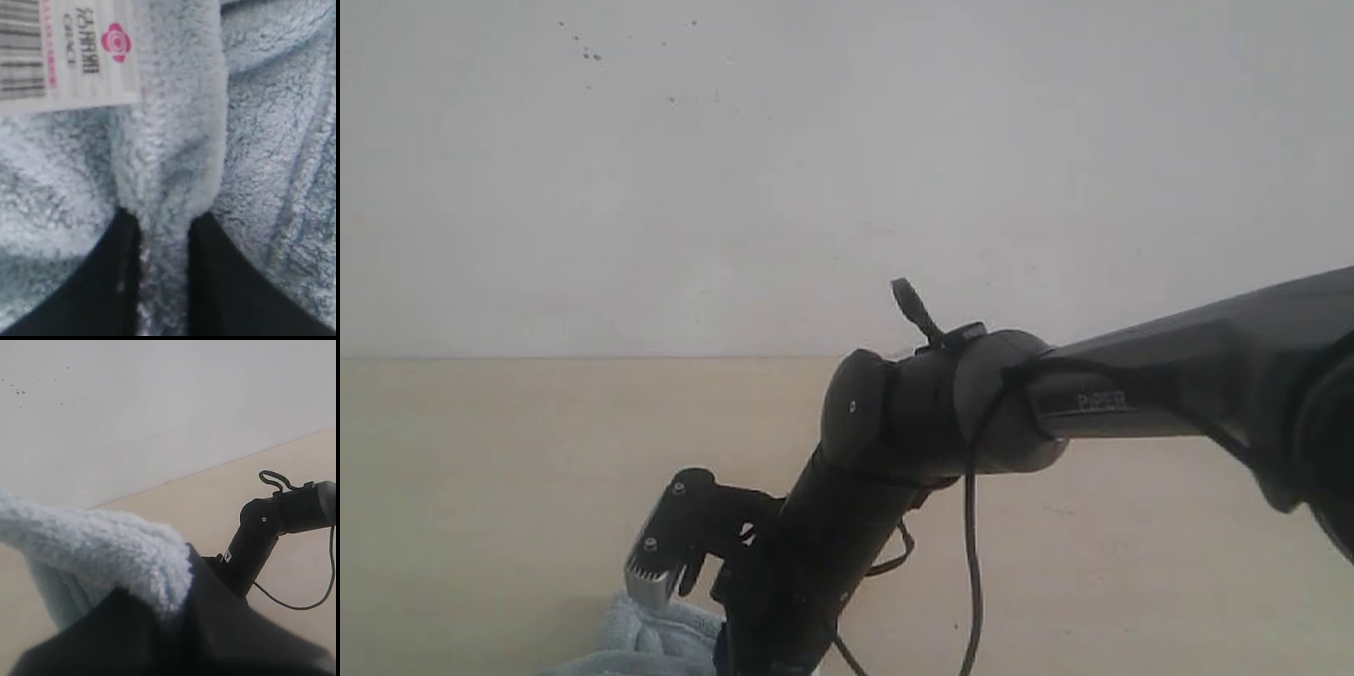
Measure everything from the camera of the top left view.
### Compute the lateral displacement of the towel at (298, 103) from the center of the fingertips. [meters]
right: 0.039m

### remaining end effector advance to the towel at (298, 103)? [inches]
0.6in

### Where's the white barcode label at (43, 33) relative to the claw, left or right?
left

